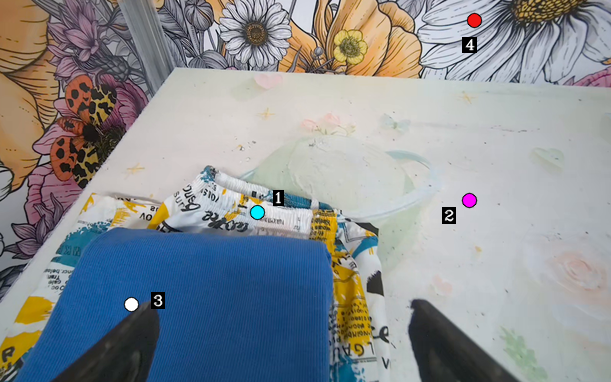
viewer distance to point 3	17.0cm
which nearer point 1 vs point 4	point 1
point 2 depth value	31.4cm
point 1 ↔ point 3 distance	11.4cm
